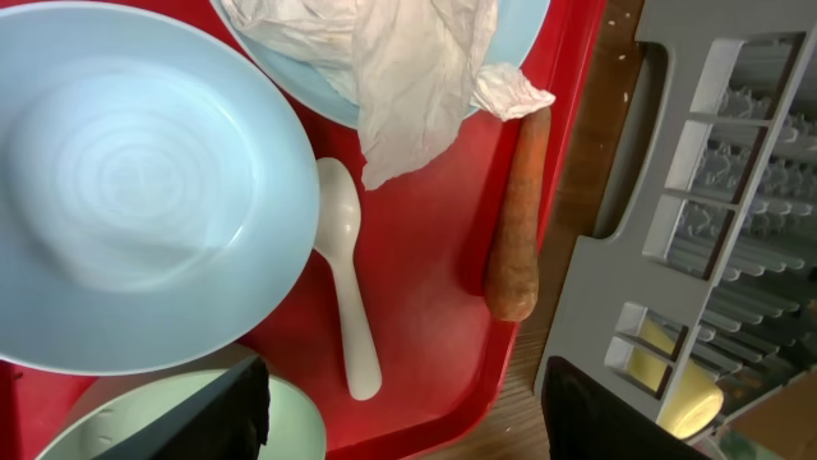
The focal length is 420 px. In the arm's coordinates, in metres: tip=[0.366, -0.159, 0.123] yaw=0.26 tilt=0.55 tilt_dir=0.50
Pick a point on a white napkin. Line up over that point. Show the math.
White napkin: at (396, 50)
Spot straight below the gripper: (294, 251)
Offset right in the picture ~ 0.047 m
Offset up in the picture ~ 0.077 m
Picture right, in the arm's axes = (cos(yaw), sin(yaw)) = (cos(0.26), sin(0.26)) = (0.966, 0.257)
Picture up, in the arm's axes = (-sin(yaw), cos(yaw)) = (-0.257, 0.966)
Move = offset right * picture right + offset up * picture up = 0.047 * (0.966, 0.257) + 0.077 * (-0.257, 0.966) = (0.026, 0.086) m
Goal = tip + move = (0.366, -0.159) + (0.026, 0.086) = (0.392, -0.073) m
Length of the move = sqrt(0.026**2 + 0.086**2) = 0.090 m
Already lined up (within 0.02 m)? 0.090 >= 0.02, so no
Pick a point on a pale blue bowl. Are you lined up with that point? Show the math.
Pale blue bowl: at (160, 174)
Spot straight below the gripper: (294, 251)
Offset right in the picture ~ -0.043 m
Offset up in the picture ~ 0.028 m
Picture right, in the arm's axes = (cos(yaw), sin(yaw)) = (cos(0.26), sin(0.26)) = (0.966, 0.257)
Picture up, in the arm's axes = (-sin(yaw), cos(yaw)) = (-0.257, 0.966)
Move = offset right * picture right + offset up * picture up = -0.043 * (0.966, 0.257) + 0.028 * (-0.257, 0.966) = (-0.049, 0.016) m
Goal = tip + move = (0.366, -0.159) + (-0.049, 0.016) = (0.317, -0.143) m
Length of the move = sqrt((-0.049)**2 + 0.016**2) = 0.052 m
Lined up (within 0.02 m)? 0.052 >= 0.02, so no
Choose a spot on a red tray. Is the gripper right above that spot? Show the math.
Red tray: at (443, 345)
Spot straight below the gripper: (294, 251)
Offset right in the picture ~ 0.112 m
Offset up in the picture ~ -0.112 m
Picture right, in the arm's axes = (cos(yaw), sin(yaw)) = (cos(0.26), sin(0.26)) = (0.966, 0.257)
Picture up, in the arm's axes = (-sin(yaw), cos(yaw)) = (-0.257, 0.966)
Move = offset right * picture right + offset up * picture up = 0.112 * (0.966, 0.257) + (-0.112) * (-0.257, 0.966) = (0.137, -0.079) m
Goal = tip + move = (0.366, -0.159) + (0.137, -0.079) = (0.503, -0.238) m
Length of the move = sqrt(0.137**2 + (-0.079)**2) = 0.158 m
Lined up (within 0.02 m)? 0.158 >= 0.02, so no
